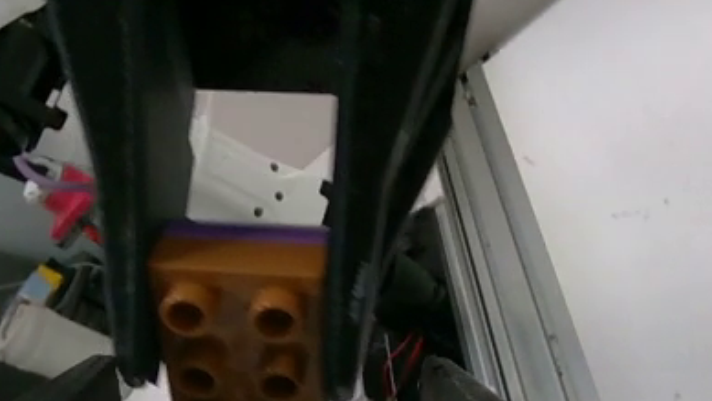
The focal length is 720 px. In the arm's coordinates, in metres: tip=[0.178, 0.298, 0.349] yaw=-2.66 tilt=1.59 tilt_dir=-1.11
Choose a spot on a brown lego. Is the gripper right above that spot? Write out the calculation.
Brown lego: at (237, 293)
Going straight down, the gripper lands at: (267, 370)
Offset right in the image: about 0.017 m (measured parallel to the ground, though from here the point appears left of the landing spot)
Offset up in the image: about -0.003 m
Image right, in the arm's axes = (cos(yaw), sin(yaw)) = (cos(-2.66), sin(-2.66)) = (-0.886, -0.463)
Image up, in the arm's axes = (-sin(yaw), cos(yaw)) = (0.463, -0.886)
Move = offset right * image right + offset up * image up = 0.017 * (-0.886, -0.463) + (-0.003) * (0.463, -0.886) = (-0.016, -0.005) m
Target = tip + move = (0.178, 0.298) + (-0.016, -0.005) = (0.162, 0.293) m
Length of the move = sqrt((-0.016)^2 + (-0.005)^2) = 0.017 m
Lined up (within 0.02 m)? 0.017 < 0.02, so yes
